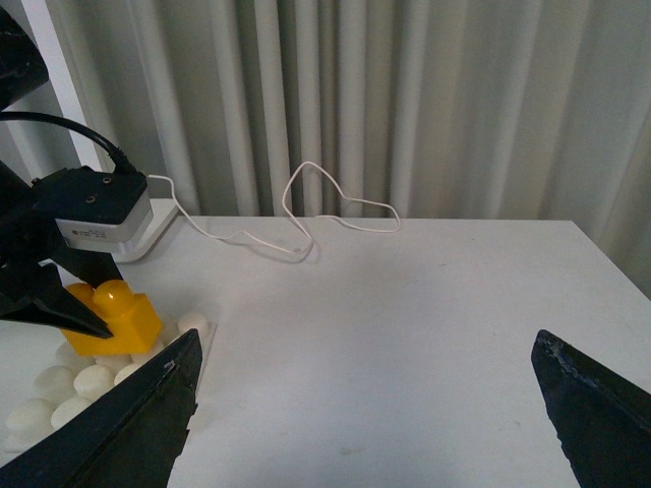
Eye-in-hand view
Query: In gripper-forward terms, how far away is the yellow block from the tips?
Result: 14 centimeters
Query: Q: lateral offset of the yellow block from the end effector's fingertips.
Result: left by 15 centimeters
